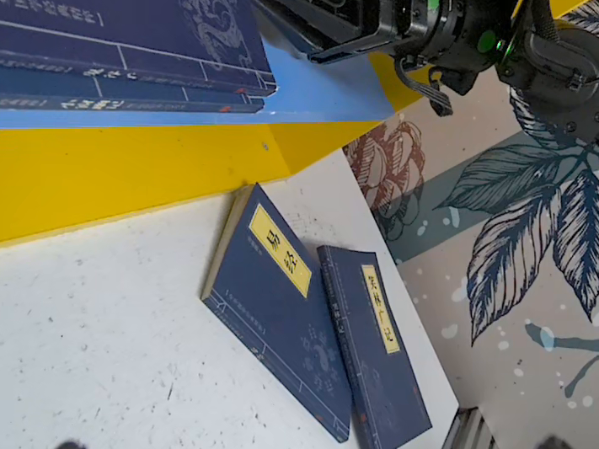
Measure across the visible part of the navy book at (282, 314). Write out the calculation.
Real size ≈ 19.7 cm
Edges: (222, 230), (351, 410)
Size in the image = √((351 - 222)² + (410 - 230)²) = 221 px
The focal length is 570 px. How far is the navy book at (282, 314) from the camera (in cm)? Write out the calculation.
Depth = focal length × real size / size in the image = 570 × 19.7 / 221 = 50.8 cm
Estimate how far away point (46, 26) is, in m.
0.171
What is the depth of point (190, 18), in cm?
24.6
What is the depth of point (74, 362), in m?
0.313
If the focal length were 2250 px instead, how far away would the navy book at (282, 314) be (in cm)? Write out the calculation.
Depth = focal length × real size / size in the image = 2250 × 19.7 / 221 = 200.6 cm
